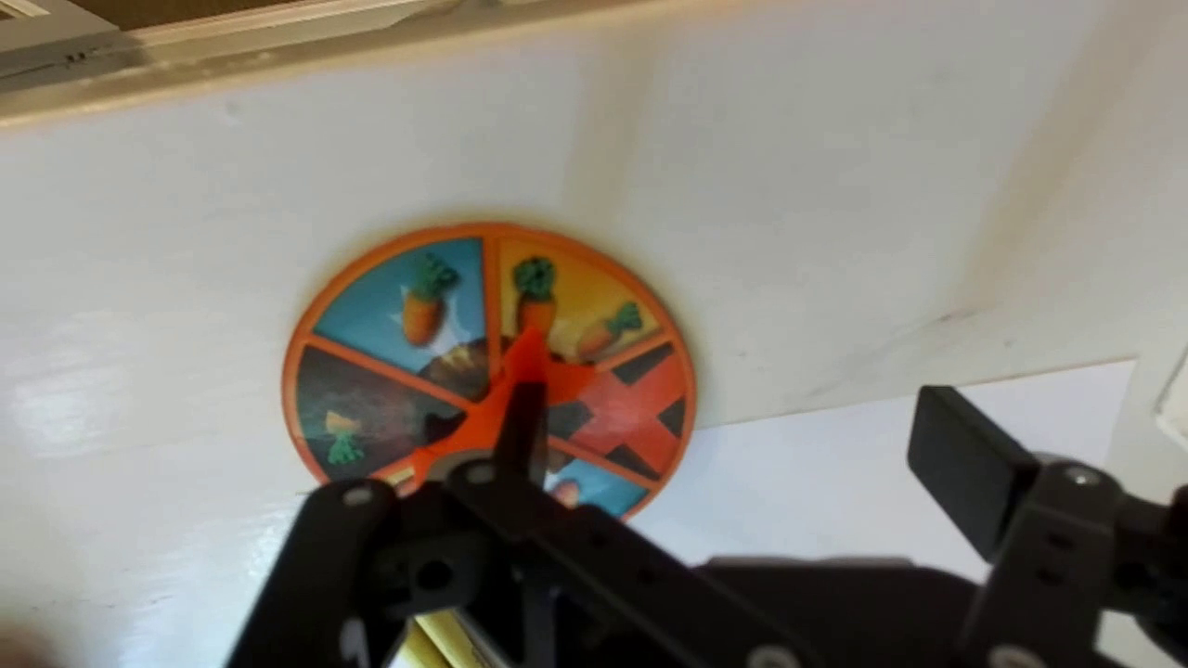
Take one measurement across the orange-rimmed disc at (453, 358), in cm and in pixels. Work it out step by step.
Real size ≈ 9.3 cm
Edge pixels: (291, 341), (693, 383)
Size in pixels = √((693 − 291)² + (383 − 341)²) = 404 px
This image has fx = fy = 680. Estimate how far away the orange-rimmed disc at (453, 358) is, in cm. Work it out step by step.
Depth = focal length × real size / size in pixels = 680 × 9.3 / 404 = 15.7 cm
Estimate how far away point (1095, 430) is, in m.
0.186
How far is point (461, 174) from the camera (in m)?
0.137
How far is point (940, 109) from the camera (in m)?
0.137
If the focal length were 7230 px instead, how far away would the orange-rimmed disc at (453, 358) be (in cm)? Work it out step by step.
Depth = focal length × real size / size in pixels = 7230 × 9.3 / 404 = 166.4 cm
